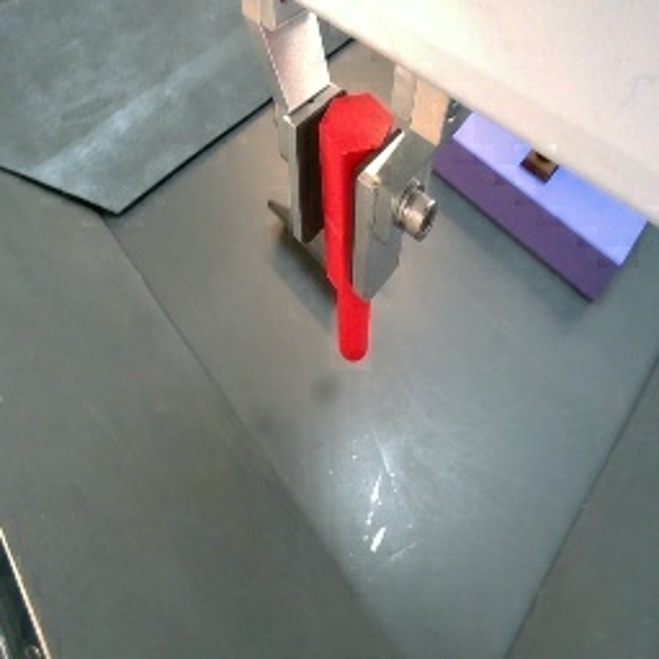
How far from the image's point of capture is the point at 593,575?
318mm

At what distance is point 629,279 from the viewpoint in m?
0.46

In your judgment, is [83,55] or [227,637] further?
[83,55]

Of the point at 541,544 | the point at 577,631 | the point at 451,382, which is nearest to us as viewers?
the point at 577,631

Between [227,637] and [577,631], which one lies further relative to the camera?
[577,631]

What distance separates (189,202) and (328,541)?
1.189 ft

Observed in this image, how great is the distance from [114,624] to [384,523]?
0.734 feet

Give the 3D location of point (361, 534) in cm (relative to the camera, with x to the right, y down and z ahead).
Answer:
(3.6, 13.8, 36.0)

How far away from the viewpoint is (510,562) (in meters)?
0.35

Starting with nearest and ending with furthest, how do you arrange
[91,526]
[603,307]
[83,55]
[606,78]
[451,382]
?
1. [606,78]
2. [91,526]
3. [451,382]
4. [603,307]
5. [83,55]

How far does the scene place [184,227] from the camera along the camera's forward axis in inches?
19.92

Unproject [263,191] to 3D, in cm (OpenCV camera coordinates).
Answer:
(-7.7, -13.6, 52.9)

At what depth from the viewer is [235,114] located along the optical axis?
57.6 cm

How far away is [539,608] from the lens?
12.84 inches

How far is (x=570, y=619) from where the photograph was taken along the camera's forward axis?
30.8 cm

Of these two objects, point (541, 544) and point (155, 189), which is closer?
point (541, 544)

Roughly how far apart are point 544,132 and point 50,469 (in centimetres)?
29.9

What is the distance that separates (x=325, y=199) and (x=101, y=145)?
18.96 inches

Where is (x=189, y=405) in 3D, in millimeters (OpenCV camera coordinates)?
(-122, 53, 369)

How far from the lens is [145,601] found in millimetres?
236

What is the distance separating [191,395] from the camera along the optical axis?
37.9 centimetres

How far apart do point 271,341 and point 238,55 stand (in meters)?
0.34

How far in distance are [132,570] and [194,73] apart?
1.590 feet
